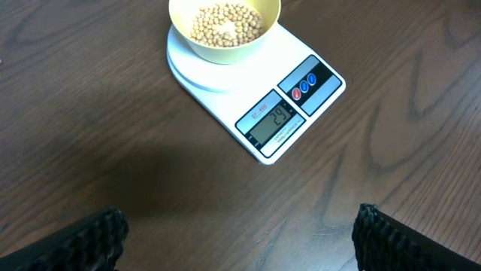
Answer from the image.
the scale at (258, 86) left-right offset from the gripper axis ... right 0.020 meters
gripper advance to level with the scale ... 0.219 meters
